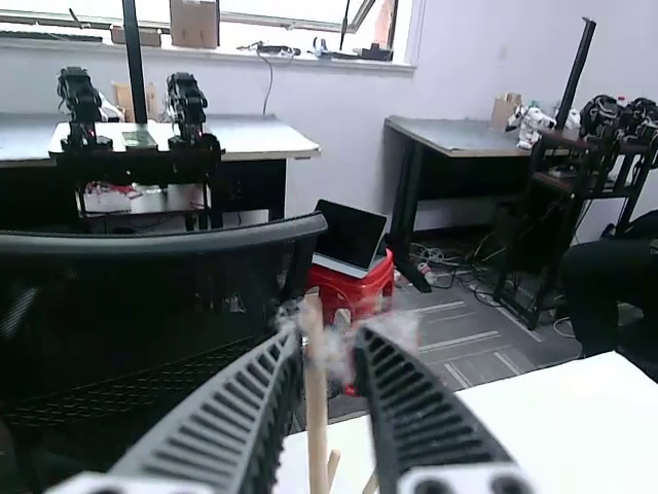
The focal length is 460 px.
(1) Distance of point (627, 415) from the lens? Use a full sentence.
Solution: Seen from the camera, point (627, 415) lies at a depth of 22.2 inches.
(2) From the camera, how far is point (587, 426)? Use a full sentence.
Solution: The distance between the lens and point (587, 426) is 21.5 inches.
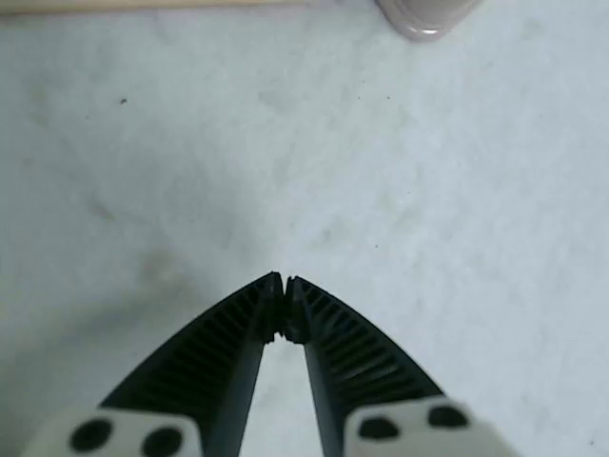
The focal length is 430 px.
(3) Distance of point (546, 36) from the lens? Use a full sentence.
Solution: Seen from the camera, point (546, 36) lies at a depth of 8.5 inches.
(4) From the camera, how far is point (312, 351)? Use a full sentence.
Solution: The distance between the lens and point (312, 351) is 4.0 inches.
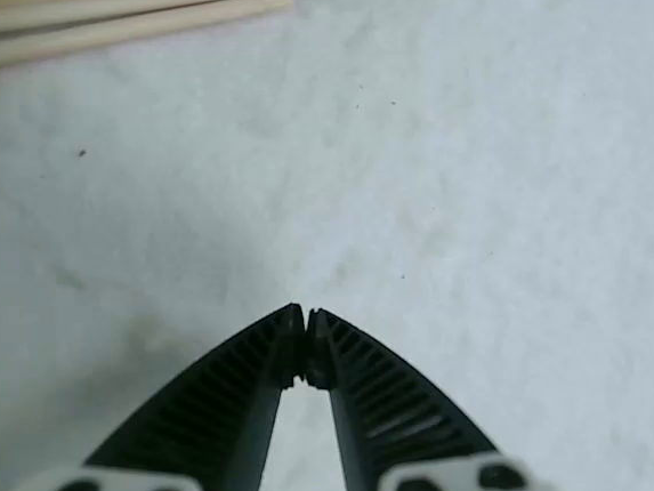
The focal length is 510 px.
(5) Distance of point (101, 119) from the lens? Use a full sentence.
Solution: Seen from the camera, point (101, 119) lies at a depth of 5.7 inches.
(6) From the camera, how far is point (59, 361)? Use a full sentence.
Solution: The distance between the lens and point (59, 361) is 5.2 inches.
